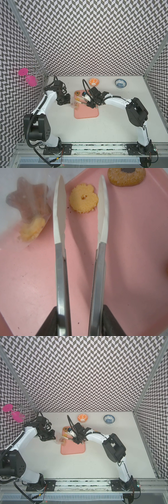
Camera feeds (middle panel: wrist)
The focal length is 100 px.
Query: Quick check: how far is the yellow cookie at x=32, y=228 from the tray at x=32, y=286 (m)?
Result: My estimate is 0.079 meters.
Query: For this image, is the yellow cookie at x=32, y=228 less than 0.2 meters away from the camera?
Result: Yes.
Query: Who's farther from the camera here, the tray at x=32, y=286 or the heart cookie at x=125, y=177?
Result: The heart cookie, by depth.
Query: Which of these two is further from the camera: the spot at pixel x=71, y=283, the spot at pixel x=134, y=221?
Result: The spot at pixel x=134, y=221 is more distant.
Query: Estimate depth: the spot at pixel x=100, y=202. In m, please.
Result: Somewhere near 0.140 meters.
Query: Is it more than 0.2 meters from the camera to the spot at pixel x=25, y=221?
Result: No.
